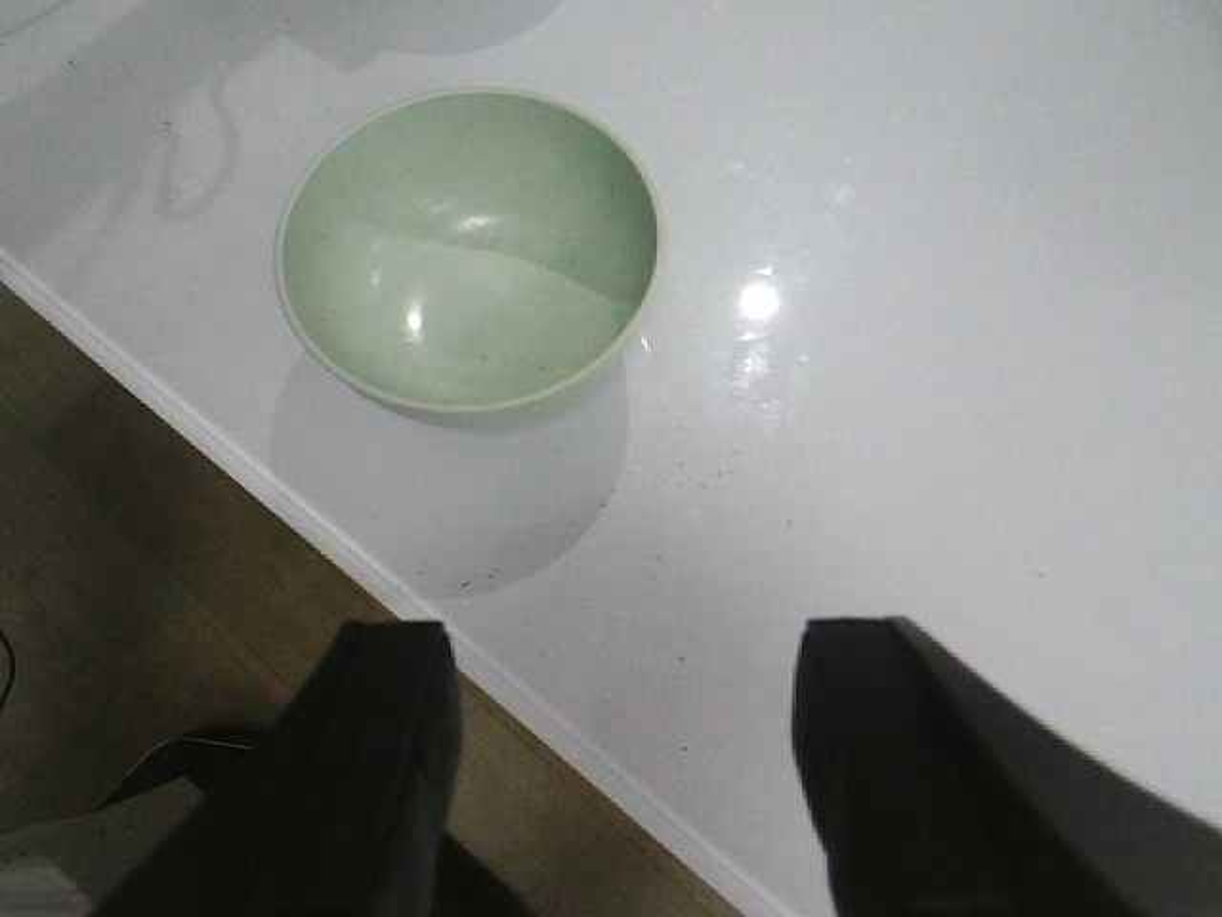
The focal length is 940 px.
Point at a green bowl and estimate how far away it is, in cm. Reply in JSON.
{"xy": [468, 243], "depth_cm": 39.7}
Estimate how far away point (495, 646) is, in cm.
33.1
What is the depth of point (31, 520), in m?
1.093
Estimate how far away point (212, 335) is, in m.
0.382
